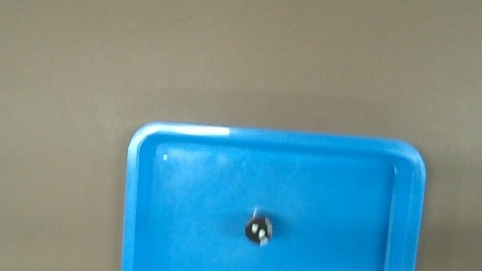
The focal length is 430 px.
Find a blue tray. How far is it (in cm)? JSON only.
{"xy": [339, 198], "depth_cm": 49.6}
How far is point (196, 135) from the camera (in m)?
0.481
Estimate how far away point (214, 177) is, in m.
0.510
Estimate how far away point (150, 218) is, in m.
0.523
